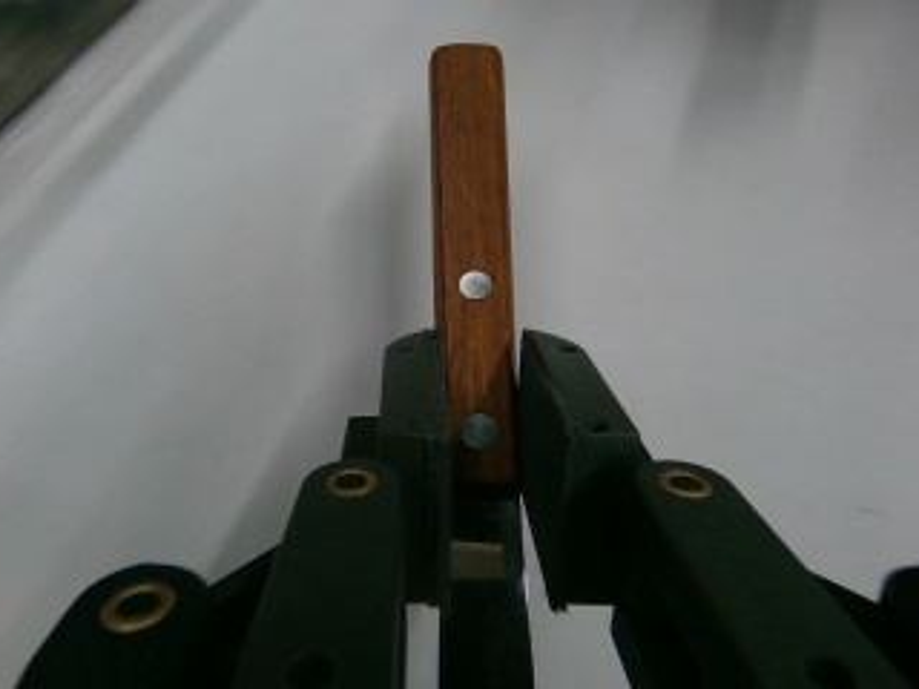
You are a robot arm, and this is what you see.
grip width for the wooden handle located at (x=472, y=314): 1.2 centimeters
the wooden handle located at (x=472, y=314) camera distance: 9.6 centimeters
